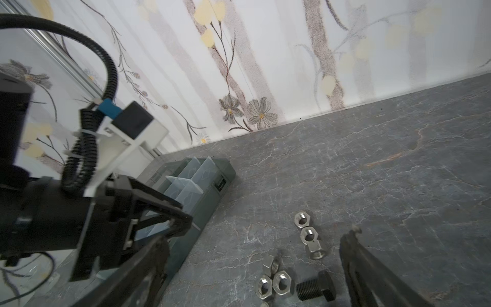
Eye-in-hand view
**Question:** What's the distance from my viewpoint to the black bolt in centimeters? Tell me briefly.
**Answer:** 19.6 centimetres from the camera.

**Question:** What's the fingertip-to-target distance if the target is the shiny silver nut at (283,286) in centimeters? Tell me briefly.
**Answer:** About 18.0 centimetres.

**Question:** What lateral offset do the fingertips have to make up to be aligned with the black bolt in centimeters? Tell me briefly.
**Answer:** Probably 7.6 centimetres right.

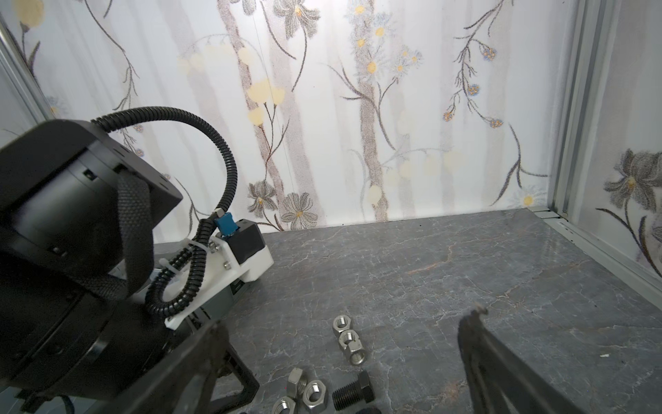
**Question:** What's the distance from my viewpoint to the black bolt at (357,391) in centimeters? Tell me briefly.
**Answer:** 23.3 centimetres from the camera.

**Question:** What's the fingertip-to-target distance if the target is the shiny silver nut at (297,380) in centimeters? Tell me briefly.
**Answer:** About 20.5 centimetres.

**Question:** What lateral offset do the fingertips have to make up to be aligned with the black bolt at (357,391) in centimeters? Tell me briefly.
**Answer:** Probably 1.9 centimetres right.

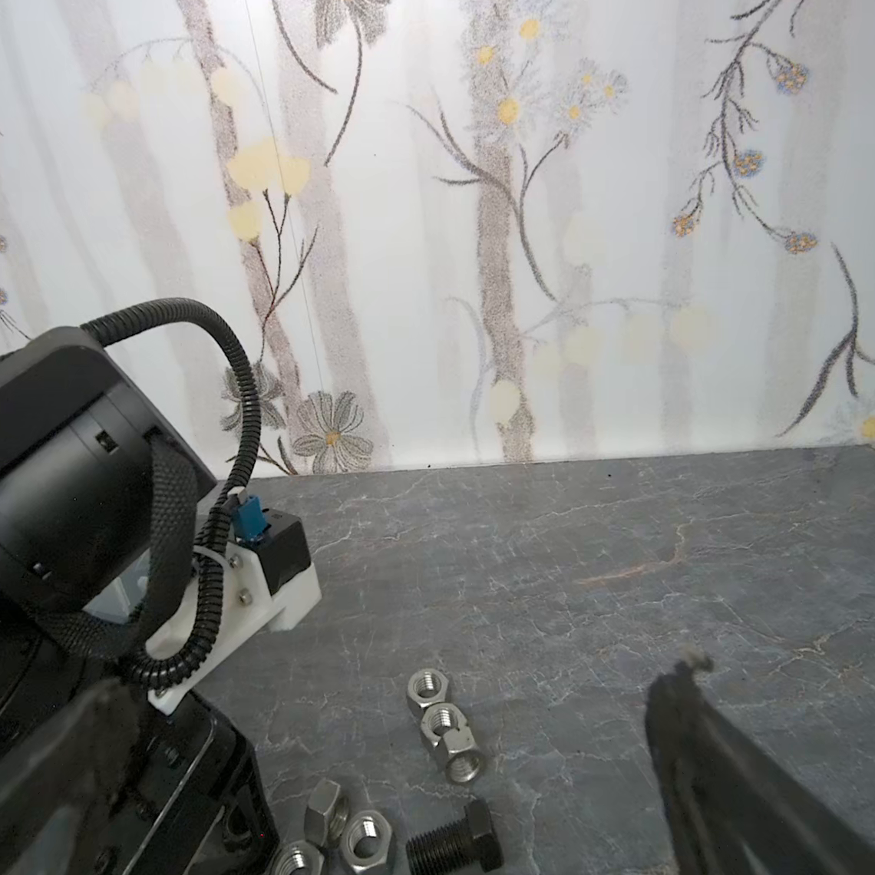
**Question:** What's the distance from my viewpoint to the black bolt at (457,846) in centimeters? Tell me briefly.
**Answer:** 22.9 centimetres from the camera.

**Question:** What lateral offset do the fingertips have to make up to be aligned with the black bolt at (457,846) in centimeters? Tell me briefly.
**Answer:** Probably 3.5 centimetres right.

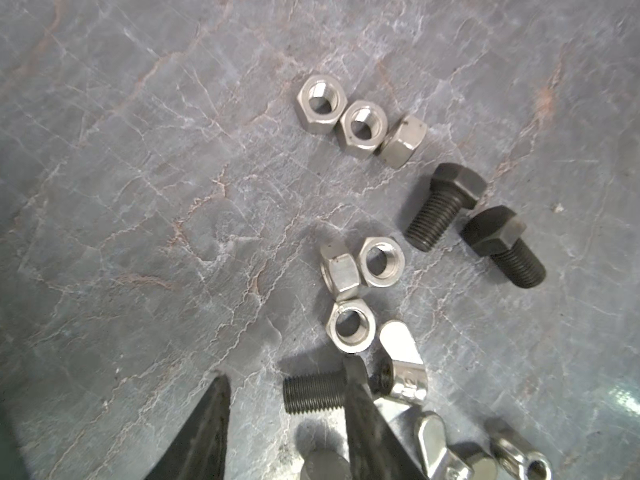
**Question:** What's the distance from my viewpoint to the black bolt at (458,185) in centimeters? Tell me briefly.
**Answer:** 12.5 centimetres from the camera.

**Question:** What lateral offset do the fingertips have to make up to be aligned with the black bolt at (458,185) in centimeters? Tell me briefly.
**Answer:** Probably 8.1 centimetres right.

